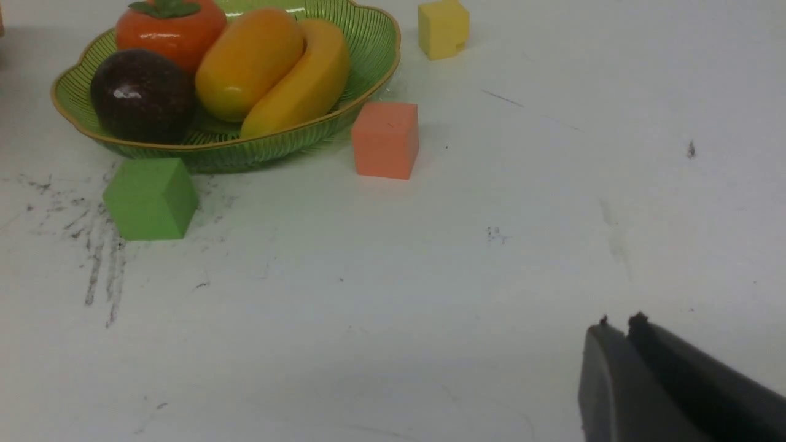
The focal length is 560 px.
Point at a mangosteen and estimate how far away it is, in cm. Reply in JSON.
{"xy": [143, 97], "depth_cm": 35.0}
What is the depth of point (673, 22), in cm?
50.3
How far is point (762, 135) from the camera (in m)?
0.371
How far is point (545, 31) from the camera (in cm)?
50.1
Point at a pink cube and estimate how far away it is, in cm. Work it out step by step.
Position in the image: (385, 142)
Endpoints: (385, 102), (385, 177)
Span in the image = 177 - 102 = 75 px
Actual span ≈ 4.8 cm
Depth = focal length · actual span / span in the image = 560 · 4.8 / 75 = 35.8 cm
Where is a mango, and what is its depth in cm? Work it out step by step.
Position in the image: (255, 53)
Endpoints: (220, 36), (273, 86)
Span in the image = √((273 - 220)² + (86 - 36)²) = 73 px
Actual span ≈ 5.2 cm
Depth = focal length · actual span / span in the image = 560 · 5.2 / 73 = 39.9 cm
